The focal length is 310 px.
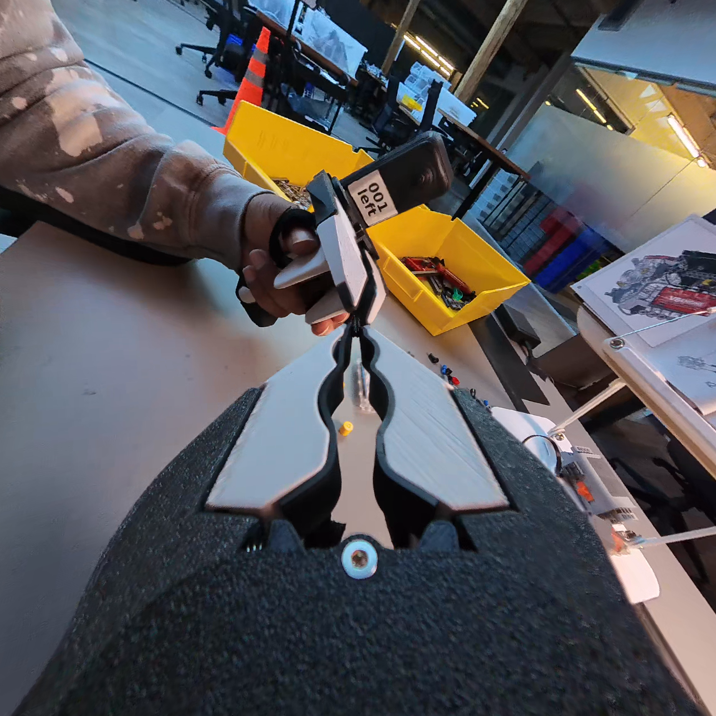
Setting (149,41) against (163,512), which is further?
(149,41)

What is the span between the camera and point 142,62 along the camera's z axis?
258.7 centimetres

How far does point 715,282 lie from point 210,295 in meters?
0.489

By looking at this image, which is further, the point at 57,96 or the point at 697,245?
the point at 697,245

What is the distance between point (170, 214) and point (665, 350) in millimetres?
466

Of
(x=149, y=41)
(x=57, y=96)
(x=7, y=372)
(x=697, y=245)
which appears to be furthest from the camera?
(x=149, y=41)

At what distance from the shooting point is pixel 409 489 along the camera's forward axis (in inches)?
2.63

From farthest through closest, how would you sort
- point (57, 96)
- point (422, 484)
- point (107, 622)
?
point (57, 96)
point (422, 484)
point (107, 622)

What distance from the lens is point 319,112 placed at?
240.5 centimetres

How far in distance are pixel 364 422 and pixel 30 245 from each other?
0.315 meters

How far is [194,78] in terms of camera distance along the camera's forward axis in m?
2.944

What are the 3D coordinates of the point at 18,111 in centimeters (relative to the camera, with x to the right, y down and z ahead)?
(-24.0, -17.4, 22.4)

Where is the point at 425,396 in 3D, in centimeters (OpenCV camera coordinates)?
(2.1, 1.2, 9.3)

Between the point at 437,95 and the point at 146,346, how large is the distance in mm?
3678

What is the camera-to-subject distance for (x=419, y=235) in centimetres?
61.3

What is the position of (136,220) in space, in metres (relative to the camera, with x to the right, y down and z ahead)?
(-0.187, -0.116, 0.265)

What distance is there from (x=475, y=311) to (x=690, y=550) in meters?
2.060

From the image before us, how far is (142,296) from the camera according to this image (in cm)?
27.3

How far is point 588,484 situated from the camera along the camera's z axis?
1.178 feet

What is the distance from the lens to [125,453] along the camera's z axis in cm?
19.0

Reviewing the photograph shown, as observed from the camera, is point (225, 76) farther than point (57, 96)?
Yes

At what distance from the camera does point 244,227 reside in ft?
0.843

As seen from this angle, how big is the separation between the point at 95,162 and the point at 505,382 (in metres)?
0.552
